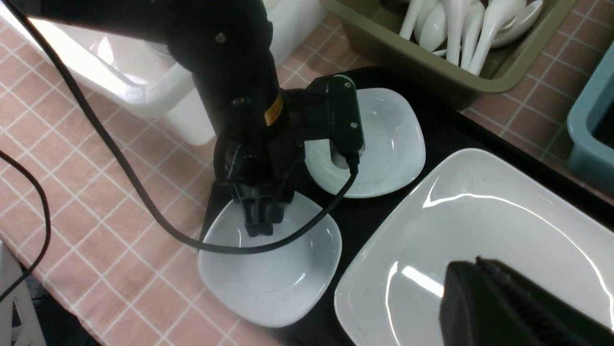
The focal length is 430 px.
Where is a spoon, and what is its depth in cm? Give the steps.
Location: (433, 34)
Endpoints: (424, 23), (447, 31)
Span in pixels = √((447 − 424)² + (31 − 23)²) = 24 px
True span ≈ 2.8 cm
Distance from the camera = focal length × true span ÷ span in pixels = 430 × 2.8 ÷ 24 = 50.2 cm
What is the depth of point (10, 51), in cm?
58.3
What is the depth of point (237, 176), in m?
0.35
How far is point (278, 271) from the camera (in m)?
0.44
